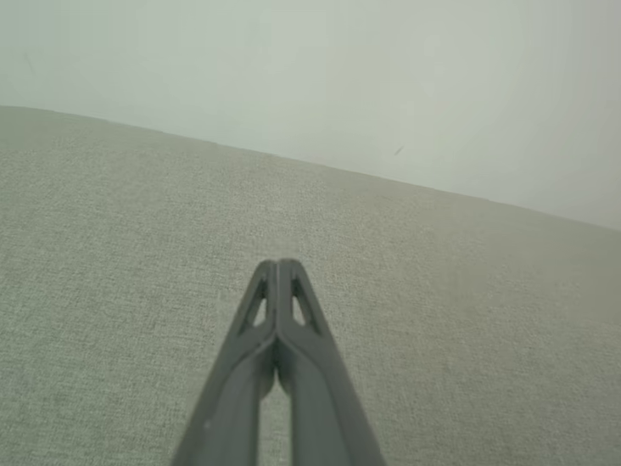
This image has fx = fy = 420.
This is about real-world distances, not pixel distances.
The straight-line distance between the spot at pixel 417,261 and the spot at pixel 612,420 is 17 cm.
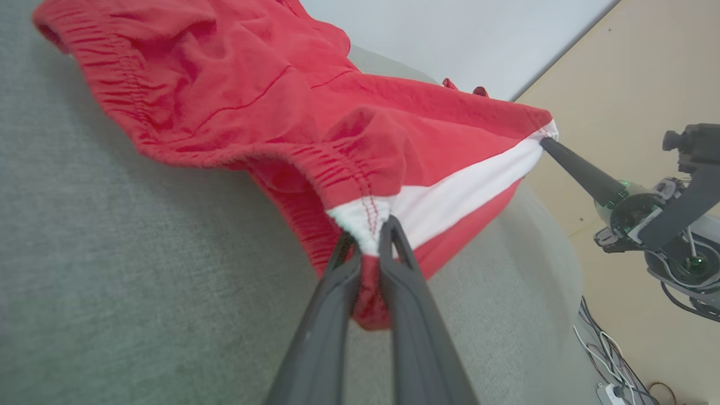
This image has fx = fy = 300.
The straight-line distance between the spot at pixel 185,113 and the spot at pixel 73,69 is 6 cm.
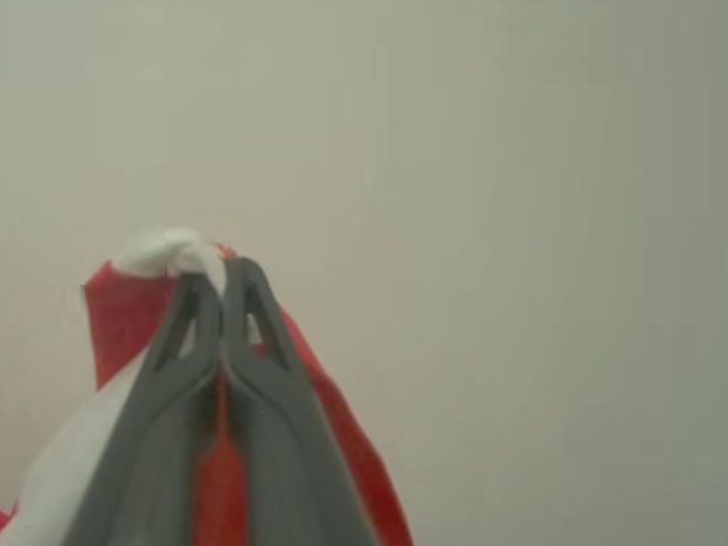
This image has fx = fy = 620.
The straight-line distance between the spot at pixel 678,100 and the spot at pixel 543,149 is 6 cm.
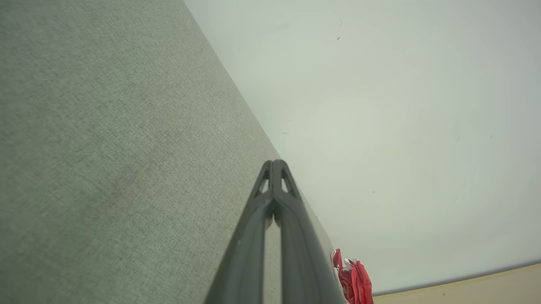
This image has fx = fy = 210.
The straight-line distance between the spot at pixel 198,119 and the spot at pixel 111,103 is 11 cm.
